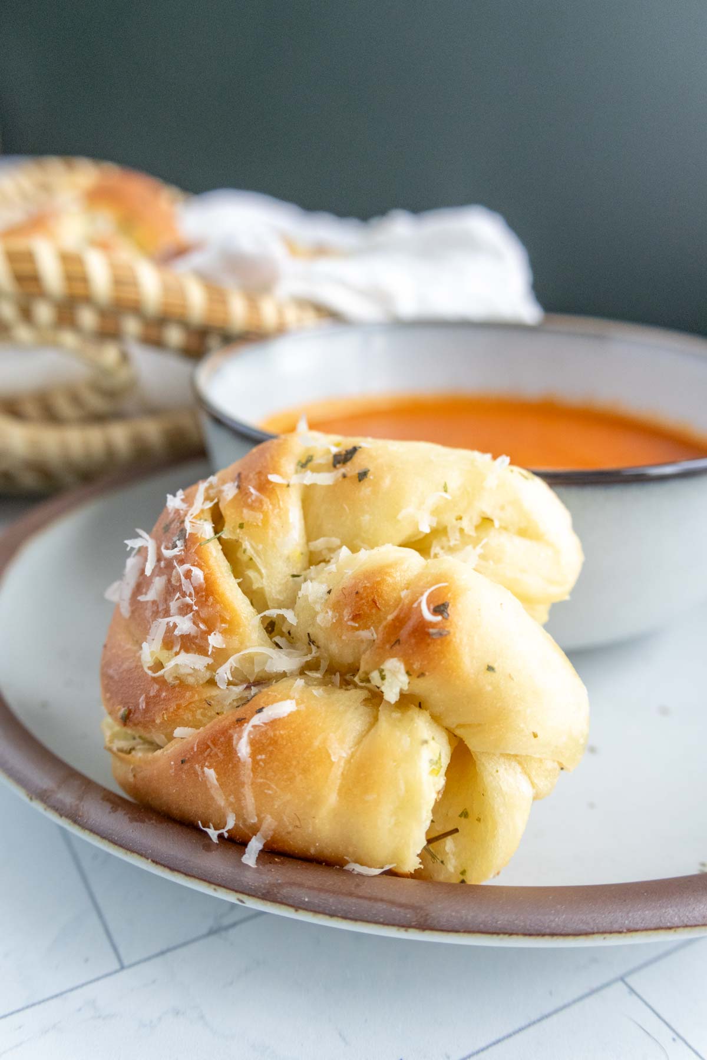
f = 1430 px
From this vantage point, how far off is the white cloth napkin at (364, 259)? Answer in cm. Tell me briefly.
Depth: 53.1 cm.
